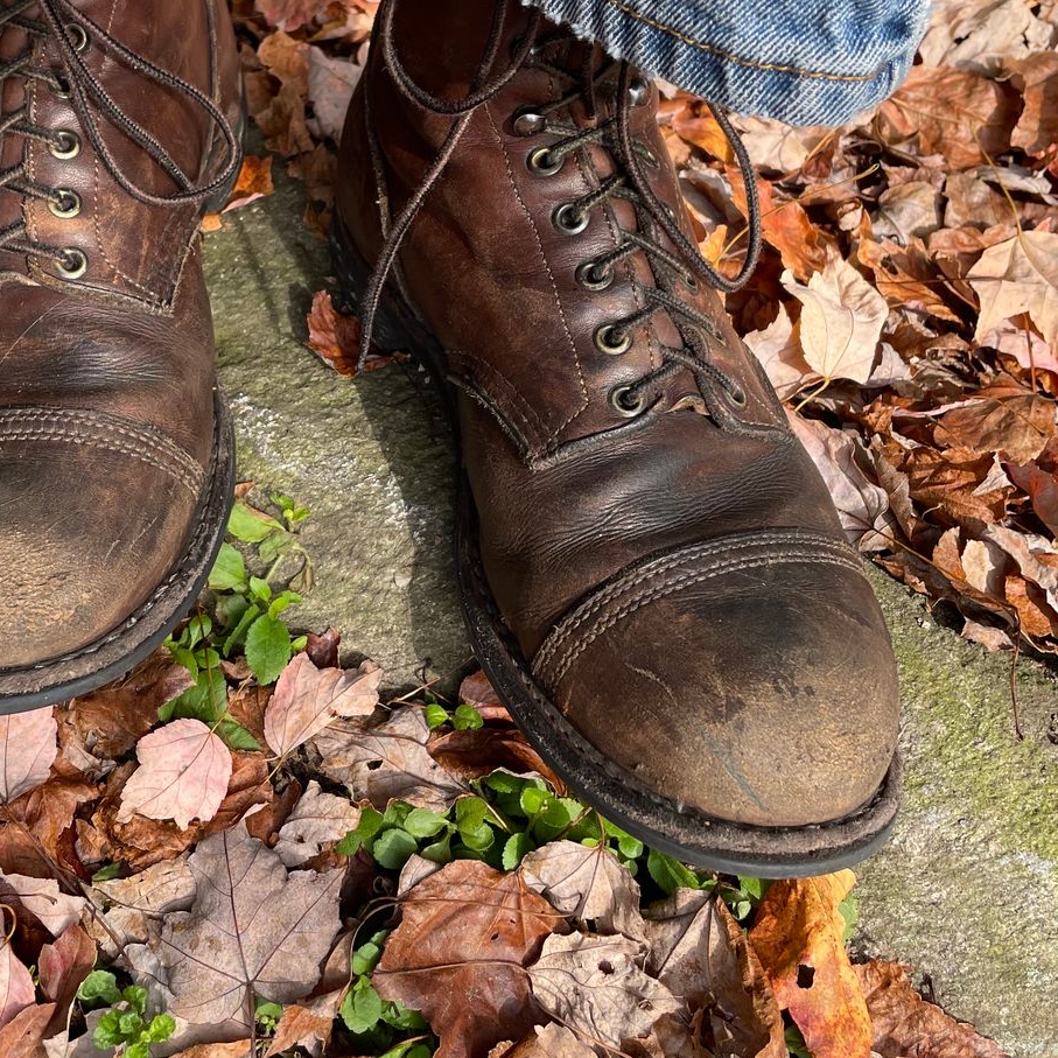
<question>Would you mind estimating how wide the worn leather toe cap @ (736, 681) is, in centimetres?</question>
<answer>Approx. 10.0 cm</answer>
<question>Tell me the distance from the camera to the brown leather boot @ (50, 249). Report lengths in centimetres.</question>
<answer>Approx. 48.6 cm</answer>
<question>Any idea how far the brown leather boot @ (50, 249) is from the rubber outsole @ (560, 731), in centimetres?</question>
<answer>Approx. 21.6 cm</answer>
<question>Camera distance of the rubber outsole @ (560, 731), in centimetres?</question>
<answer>Approx. 45.3 cm</answer>
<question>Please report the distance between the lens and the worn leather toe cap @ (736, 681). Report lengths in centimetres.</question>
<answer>Approx. 42.4 cm</answer>
